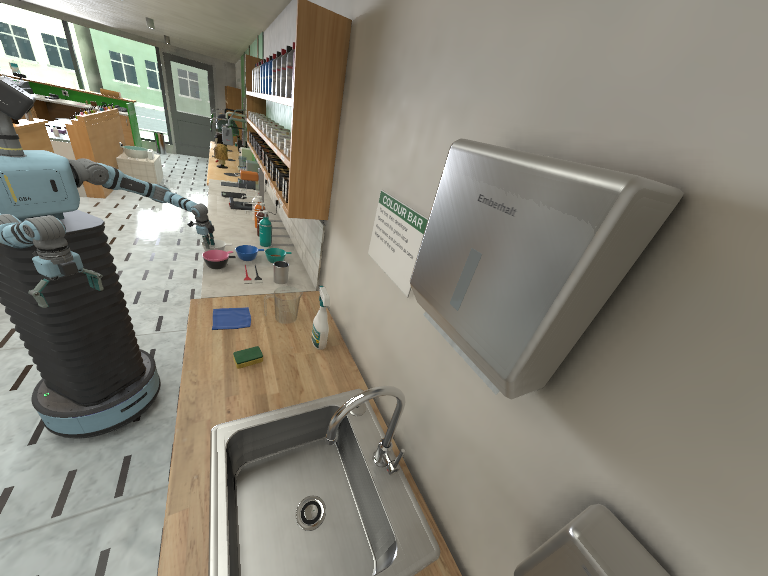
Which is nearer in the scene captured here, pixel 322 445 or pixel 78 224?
pixel 322 445

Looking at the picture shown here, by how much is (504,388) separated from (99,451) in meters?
2.14

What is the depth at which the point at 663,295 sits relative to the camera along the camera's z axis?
1.133 feet

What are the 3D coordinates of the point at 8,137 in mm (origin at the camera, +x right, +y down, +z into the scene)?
(-1320, -529, 979)

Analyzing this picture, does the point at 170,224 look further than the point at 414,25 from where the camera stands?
Yes

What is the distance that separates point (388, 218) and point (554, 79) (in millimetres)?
539

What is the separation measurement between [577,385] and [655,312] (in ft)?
0.51

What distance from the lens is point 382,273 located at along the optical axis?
0.97m

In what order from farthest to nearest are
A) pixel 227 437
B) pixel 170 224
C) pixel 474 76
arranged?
pixel 170 224 > pixel 227 437 > pixel 474 76

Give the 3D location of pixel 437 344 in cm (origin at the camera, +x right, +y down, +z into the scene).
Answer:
(14.1, 14.9, 73.3)

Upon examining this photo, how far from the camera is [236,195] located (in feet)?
9.08

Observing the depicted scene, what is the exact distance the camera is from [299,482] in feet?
3.03

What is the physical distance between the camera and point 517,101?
498mm

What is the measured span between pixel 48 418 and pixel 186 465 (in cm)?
133.1

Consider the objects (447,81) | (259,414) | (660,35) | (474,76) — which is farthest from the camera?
(259,414)

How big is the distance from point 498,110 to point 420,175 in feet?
0.83

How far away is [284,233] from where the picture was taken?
2262mm

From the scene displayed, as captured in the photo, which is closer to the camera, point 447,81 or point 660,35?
point 660,35

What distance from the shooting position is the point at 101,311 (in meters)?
1.33

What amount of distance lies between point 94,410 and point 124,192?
470.4 centimetres

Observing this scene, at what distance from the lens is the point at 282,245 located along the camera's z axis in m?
2.05

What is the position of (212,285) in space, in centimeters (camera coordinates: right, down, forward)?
(-90.5, -1.3, 147.0)

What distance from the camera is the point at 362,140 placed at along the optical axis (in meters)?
1.05
